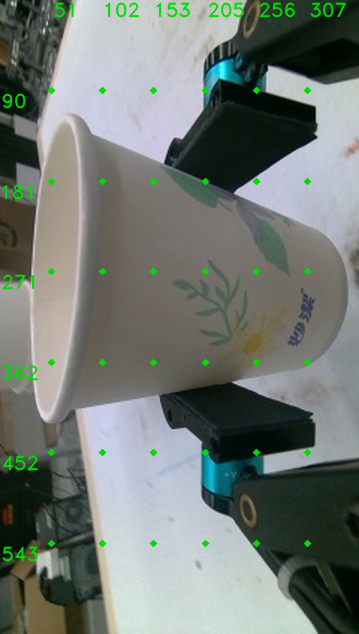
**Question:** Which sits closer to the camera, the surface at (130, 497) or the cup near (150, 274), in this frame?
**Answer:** cup near (150, 274)

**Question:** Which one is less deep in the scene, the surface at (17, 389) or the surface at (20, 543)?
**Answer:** surface at (17, 389)

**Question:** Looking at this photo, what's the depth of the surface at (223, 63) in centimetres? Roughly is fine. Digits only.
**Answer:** 8

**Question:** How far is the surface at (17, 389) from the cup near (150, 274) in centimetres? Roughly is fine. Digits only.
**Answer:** 17

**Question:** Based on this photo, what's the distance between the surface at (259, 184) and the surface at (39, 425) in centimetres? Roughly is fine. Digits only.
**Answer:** 186

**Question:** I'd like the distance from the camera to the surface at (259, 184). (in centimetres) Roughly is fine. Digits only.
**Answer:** 19

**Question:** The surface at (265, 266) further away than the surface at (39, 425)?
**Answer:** no

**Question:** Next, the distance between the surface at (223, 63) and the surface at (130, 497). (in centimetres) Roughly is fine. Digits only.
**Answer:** 31

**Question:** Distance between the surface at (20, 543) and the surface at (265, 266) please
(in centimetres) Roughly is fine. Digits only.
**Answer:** 280

